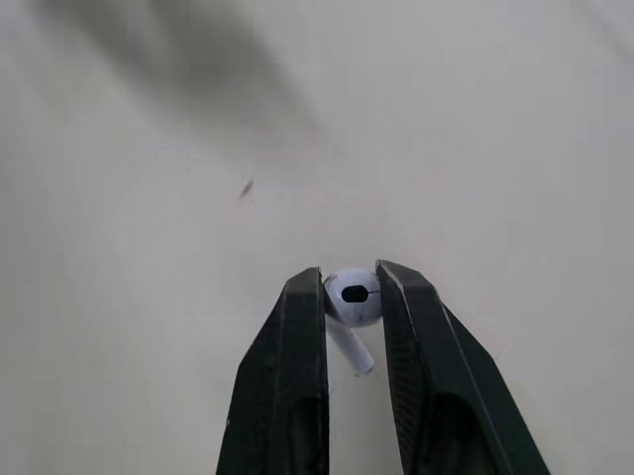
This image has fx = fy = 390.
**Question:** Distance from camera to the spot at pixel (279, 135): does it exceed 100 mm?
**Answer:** Yes.

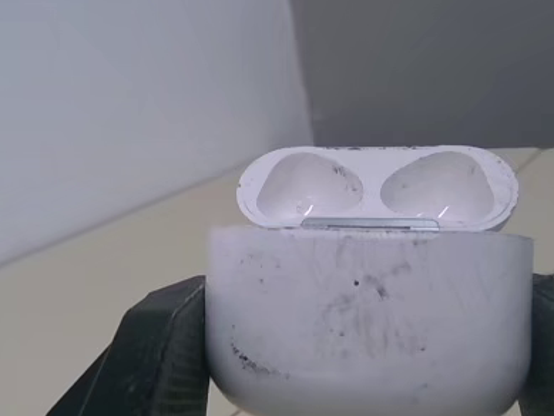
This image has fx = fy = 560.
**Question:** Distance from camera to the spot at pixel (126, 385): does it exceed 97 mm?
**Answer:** No.

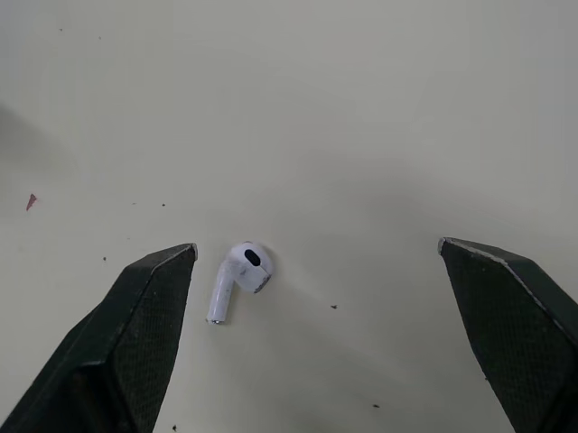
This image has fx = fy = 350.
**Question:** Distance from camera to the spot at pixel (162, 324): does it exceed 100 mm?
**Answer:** No.

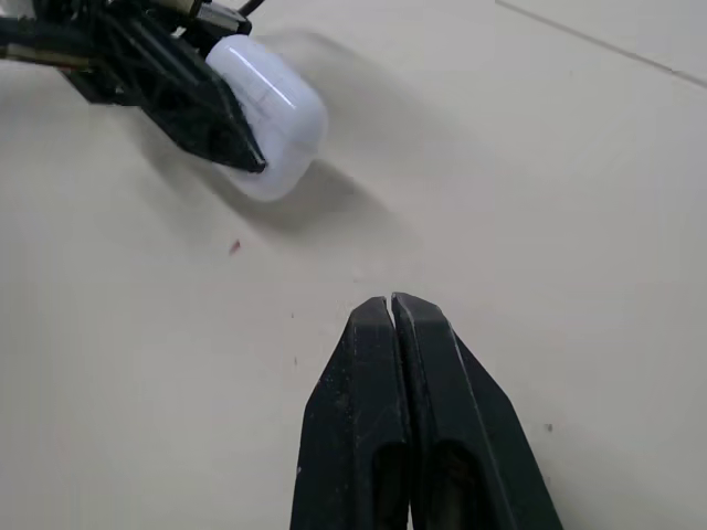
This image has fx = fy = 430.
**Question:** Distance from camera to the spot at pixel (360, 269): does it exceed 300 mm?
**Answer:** No.

